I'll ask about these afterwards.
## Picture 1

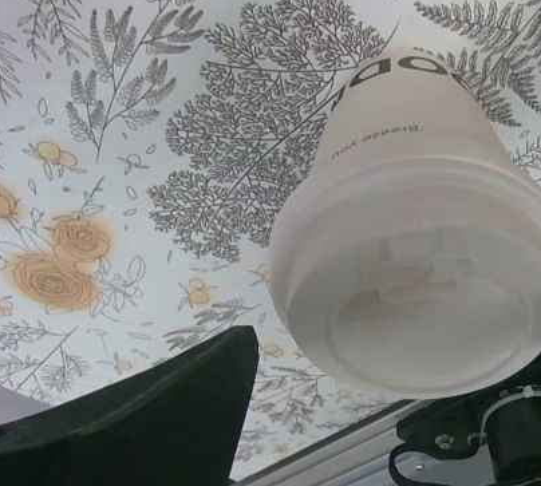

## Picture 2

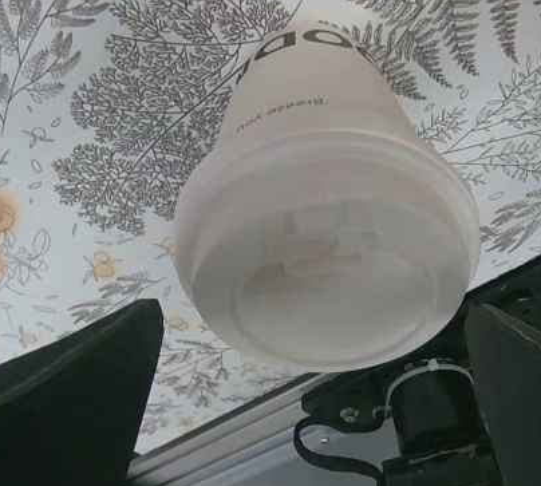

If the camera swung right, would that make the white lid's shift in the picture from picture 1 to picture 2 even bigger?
Yes
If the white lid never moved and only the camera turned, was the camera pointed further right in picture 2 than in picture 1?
Yes
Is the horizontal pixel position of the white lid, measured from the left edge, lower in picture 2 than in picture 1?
Yes
